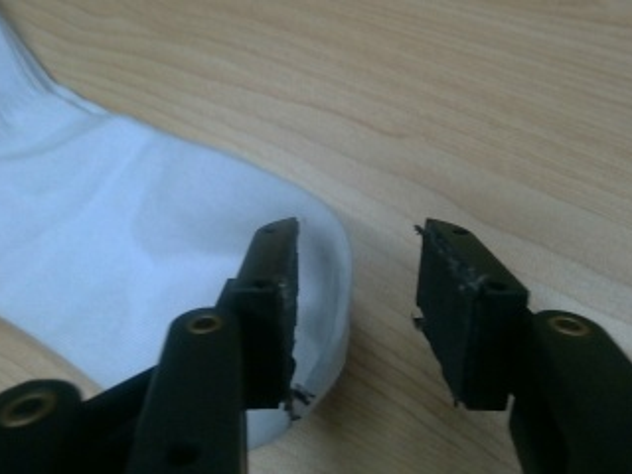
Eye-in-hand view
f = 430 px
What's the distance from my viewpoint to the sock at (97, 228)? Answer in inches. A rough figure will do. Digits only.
6
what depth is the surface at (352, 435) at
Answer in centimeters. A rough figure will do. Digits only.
13
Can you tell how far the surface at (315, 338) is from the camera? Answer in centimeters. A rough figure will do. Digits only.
13
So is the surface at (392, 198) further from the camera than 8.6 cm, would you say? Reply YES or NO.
YES.
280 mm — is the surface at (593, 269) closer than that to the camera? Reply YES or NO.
YES.
